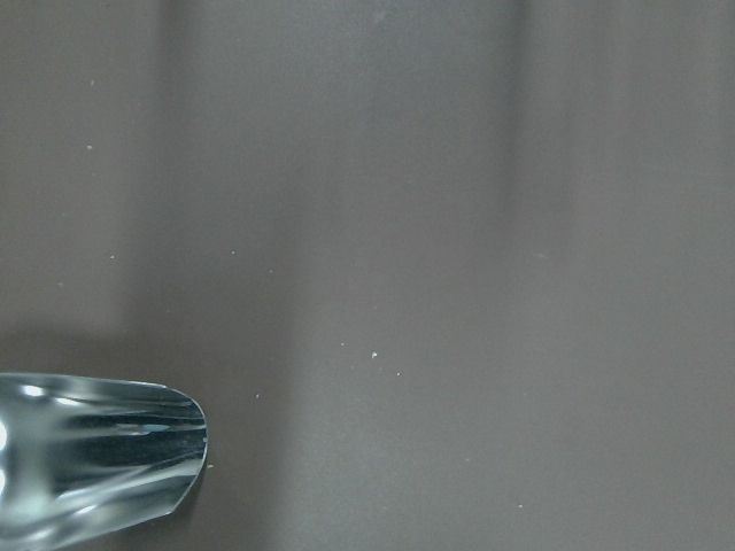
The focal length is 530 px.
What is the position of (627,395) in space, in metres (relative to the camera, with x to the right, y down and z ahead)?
(0.149, 0.070, 0.305)

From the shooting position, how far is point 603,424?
305mm

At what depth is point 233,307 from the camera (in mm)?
307

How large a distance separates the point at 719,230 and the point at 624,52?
0.115 m

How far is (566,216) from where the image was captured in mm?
304

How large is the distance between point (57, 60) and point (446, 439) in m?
0.314

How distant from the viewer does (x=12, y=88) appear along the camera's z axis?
307 mm

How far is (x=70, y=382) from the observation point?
0.929ft

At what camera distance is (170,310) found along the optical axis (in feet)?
1.009

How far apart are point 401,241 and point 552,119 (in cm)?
11.1

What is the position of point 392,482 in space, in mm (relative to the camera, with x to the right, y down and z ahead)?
(13, 121, 307)

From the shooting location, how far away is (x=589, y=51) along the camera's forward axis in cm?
30.2

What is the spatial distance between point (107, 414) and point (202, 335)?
0.066 metres

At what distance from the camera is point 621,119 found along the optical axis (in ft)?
0.992

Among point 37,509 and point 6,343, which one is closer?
point 37,509

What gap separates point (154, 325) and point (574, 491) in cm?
26.1

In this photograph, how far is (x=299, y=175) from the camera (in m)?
0.305

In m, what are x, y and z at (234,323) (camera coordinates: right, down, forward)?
(-0.078, 0.029, 0.307)

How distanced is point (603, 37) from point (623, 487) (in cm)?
25.8
